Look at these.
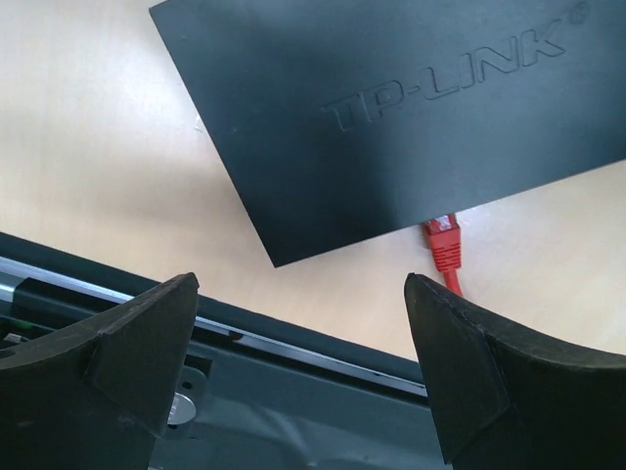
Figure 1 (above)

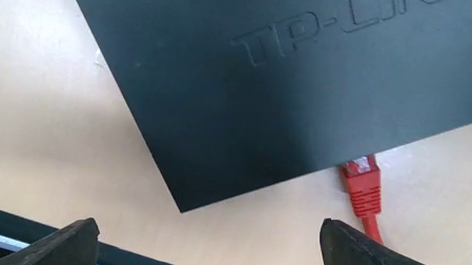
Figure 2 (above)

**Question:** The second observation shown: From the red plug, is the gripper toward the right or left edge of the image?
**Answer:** left

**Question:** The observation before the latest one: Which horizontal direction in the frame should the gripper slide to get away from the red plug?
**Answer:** left

